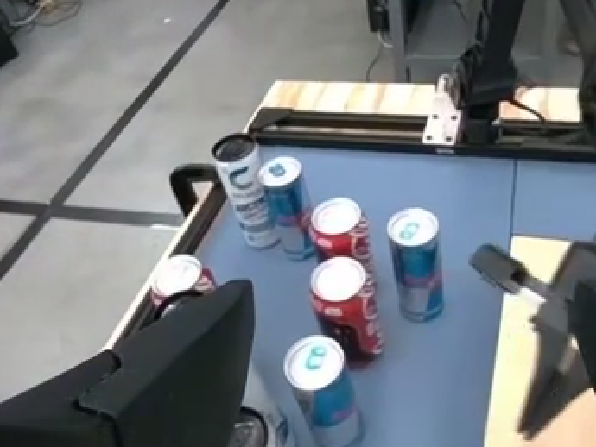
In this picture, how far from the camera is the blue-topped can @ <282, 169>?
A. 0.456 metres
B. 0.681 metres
B
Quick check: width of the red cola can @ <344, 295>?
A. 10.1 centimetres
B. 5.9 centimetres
B
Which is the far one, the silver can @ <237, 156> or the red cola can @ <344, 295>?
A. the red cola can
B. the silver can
B
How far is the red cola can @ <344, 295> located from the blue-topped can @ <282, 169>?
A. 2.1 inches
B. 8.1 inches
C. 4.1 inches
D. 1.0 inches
B
